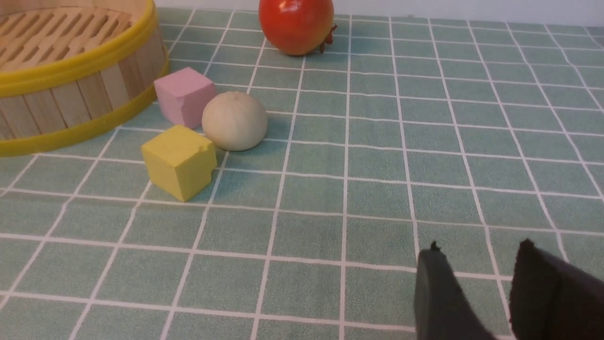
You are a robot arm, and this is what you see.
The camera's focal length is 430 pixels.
What distance separates the basket at [101, 91] from the camera? Answer in a sentence. In camera coordinates, the basket at [101, 91] has a depth of 346mm.
Is it the surface at [571, 77] or the surface at [542, 198] that's farther from the camera? Answer in a sentence. Of the surface at [571, 77] and the surface at [542, 198], the one with the larger depth is the surface at [571, 77].
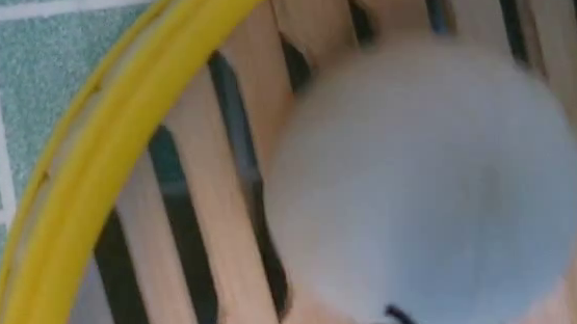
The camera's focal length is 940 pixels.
What distance separates the surface at [416, 309] from the camera? Answer in a sentence. In camera coordinates, the surface at [416, 309] has a depth of 161mm.
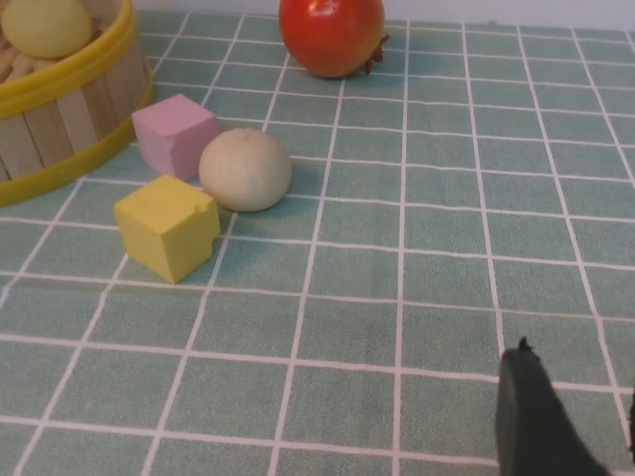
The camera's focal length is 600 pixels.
What distance separates the surface at [321, 34] from the camera? Answer in a sentence. In camera coordinates, the surface at [321, 34] has a depth of 425mm.
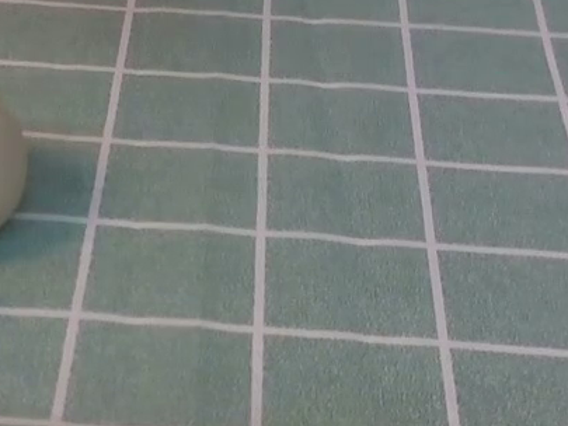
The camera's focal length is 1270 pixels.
What distance separates the surface at [391, 339] from the camera? Answer in a sentence. In camera coordinates, the surface at [391, 339] has a depth of 336mm.
